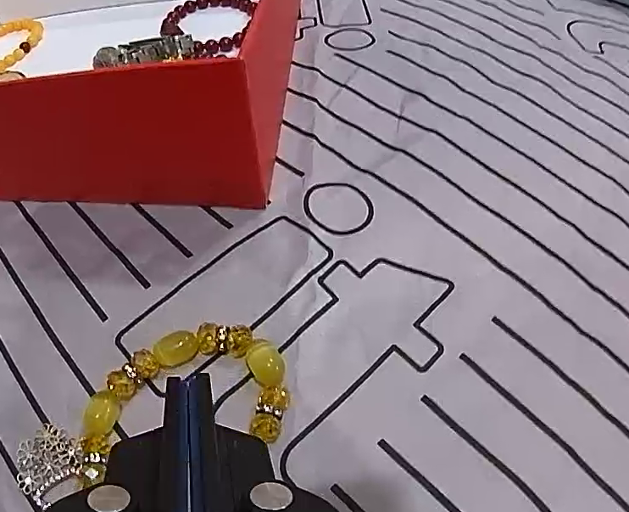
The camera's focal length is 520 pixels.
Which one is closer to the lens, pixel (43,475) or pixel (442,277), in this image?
Between pixel (43,475) and pixel (442,277), the one that comes first in depth is pixel (43,475).
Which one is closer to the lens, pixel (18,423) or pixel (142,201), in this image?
Between pixel (18,423) and pixel (142,201), the one that comes first in depth is pixel (18,423).
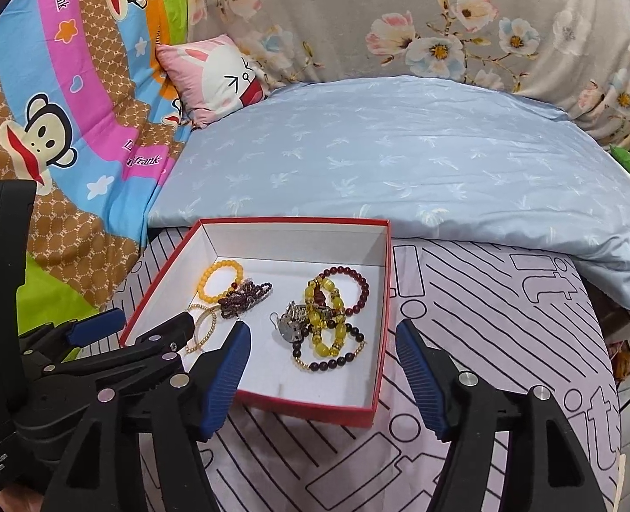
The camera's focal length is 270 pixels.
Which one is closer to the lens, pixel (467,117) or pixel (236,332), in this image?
Between pixel (467,117) and pixel (236,332), the one that comes first in depth is pixel (236,332).
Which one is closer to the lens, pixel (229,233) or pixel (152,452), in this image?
Between pixel (229,233) and pixel (152,452), the one that comes first in depth is pixel (152,452).
